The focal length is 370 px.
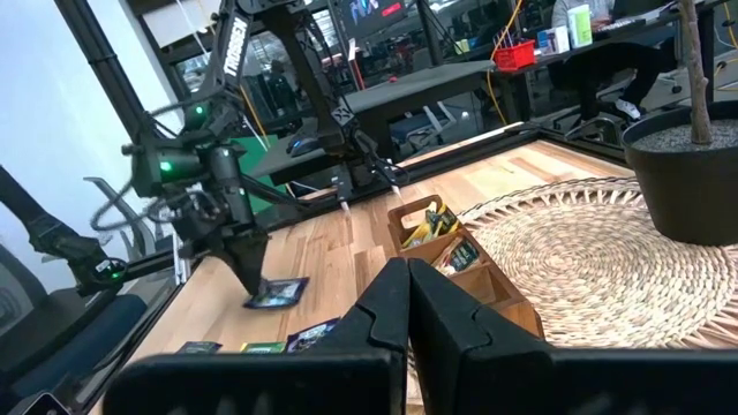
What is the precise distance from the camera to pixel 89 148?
245.0 centimetres

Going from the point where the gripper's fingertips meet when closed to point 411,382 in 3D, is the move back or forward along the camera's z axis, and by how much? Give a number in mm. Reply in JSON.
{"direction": "forward", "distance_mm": 195}

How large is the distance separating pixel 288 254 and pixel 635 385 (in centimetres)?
62.9

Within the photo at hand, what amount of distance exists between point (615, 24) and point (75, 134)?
11.389 ft

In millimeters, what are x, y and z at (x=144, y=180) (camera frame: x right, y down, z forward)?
(-281, -35, 448)

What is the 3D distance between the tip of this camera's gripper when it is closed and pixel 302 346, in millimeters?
310

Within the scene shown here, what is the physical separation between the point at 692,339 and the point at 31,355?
5.654ft

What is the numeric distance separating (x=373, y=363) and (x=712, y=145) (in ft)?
1.333

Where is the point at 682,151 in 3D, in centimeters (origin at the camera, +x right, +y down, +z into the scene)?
(24.3, -4.6, 29.5)

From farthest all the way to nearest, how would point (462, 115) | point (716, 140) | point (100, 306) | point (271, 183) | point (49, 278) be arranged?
point (462, 115) > point (49, 278) > point (100, 306) > point (271, 183) > point (716, 140)

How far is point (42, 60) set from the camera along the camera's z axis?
230.5cm

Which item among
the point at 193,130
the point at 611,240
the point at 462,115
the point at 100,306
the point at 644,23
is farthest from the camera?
the point at 462,115

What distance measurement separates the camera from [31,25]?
228.1cm

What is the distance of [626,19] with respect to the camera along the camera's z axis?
2280 millimetres

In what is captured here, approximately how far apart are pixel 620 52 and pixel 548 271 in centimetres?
266.6

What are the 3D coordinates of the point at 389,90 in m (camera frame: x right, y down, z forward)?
(0.040, -0.396, 1.245)

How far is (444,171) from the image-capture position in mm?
764

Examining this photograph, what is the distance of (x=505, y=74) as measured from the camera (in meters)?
2.383

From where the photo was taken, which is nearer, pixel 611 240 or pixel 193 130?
pixel 611 240

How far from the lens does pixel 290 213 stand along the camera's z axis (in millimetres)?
784

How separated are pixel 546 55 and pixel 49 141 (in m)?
3.104

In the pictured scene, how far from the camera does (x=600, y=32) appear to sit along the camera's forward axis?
7.229 feet

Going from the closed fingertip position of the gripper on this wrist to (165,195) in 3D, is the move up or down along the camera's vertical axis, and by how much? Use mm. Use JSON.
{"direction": "up", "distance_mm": 35}

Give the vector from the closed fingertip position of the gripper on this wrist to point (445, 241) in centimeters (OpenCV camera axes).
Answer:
(6.2, 1.6, 28.9)

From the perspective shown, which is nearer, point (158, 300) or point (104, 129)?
point (158, 300)

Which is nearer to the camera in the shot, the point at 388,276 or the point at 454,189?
the point at 388,276

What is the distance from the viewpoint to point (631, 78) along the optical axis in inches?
99.00
